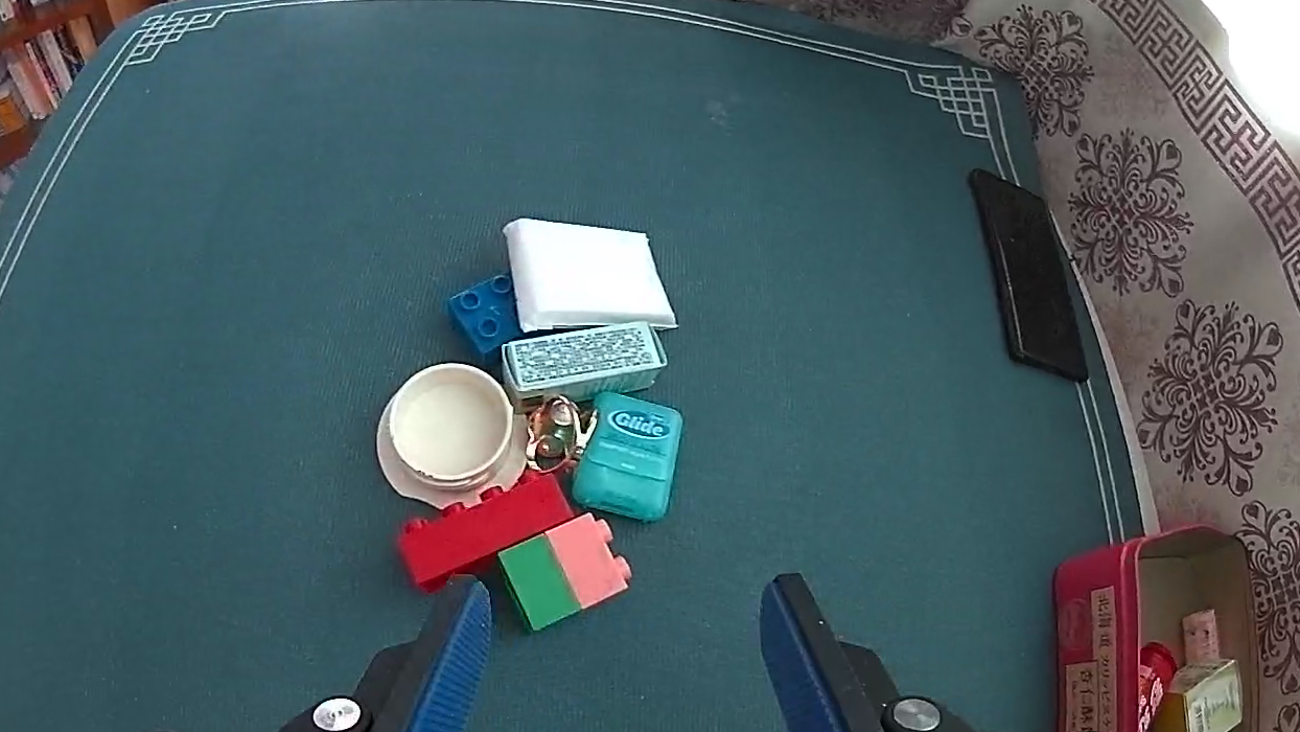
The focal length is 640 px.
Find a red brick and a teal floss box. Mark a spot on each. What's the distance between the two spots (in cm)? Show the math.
Red brick: pixel (478, 530), depth ≈ 22.4 cm
Teal floss box: pixel (630, 454), depth ≈ 26.1 cm
Difference in the image plane ≈ 6.1 cm
Depth difference = 26.1 - 22.4 = 3.7 cm
Straight-line distance = sqrt(difference in the image plane^2 + depth difference^2) = sqrt(6.1^2 + 3.7^2) = 7.1 cm
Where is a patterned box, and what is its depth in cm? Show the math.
Location: (585, 358)
Opposite edges: (504, 376), (663, 351)
Apparent size = sqrt((663 - 504)^2 + (376 - 351)^2) = 161 px
Actual size ≈ 6.8 cm
Depth = focal length * actual size / apparent size = 640 * 6.8 / 161 = 27.0 cm
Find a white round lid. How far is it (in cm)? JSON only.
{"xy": [449, 426], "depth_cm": 24.8}
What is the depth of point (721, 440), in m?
0.289
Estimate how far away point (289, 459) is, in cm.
24.9
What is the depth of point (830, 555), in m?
0.277
